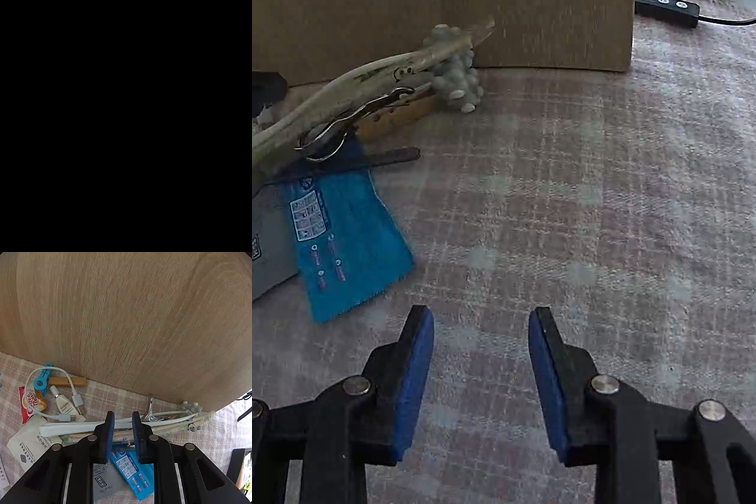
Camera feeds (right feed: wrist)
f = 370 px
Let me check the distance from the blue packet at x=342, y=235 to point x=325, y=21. Straight-line distance, the blue packet at x=342, y=235 to point x=325, y=21: 151 millimetres.
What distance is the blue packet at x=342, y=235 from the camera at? The estimated depth of the blue packet at x=342, y=235 from the camera is 194 millimetres.
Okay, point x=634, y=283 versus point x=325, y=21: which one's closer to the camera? Of point x=634, y=283 and point x=325, y=21, nearest the camera position is point x=634, y=283.
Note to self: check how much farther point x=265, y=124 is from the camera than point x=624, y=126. Subtracting the depth of point x=624, y=126 from that of point x=265, y=124 gives 47 millimetres.
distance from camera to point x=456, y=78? Relative to the camera, point x=456, y=78 sits at a depth of 170 millimetres.
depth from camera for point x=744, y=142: The picture puts point x=744, y=142 at a depth of 171 millimetres.
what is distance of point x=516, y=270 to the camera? By my estimate, point x=516, y=270 is 176 millimetres from the camera.
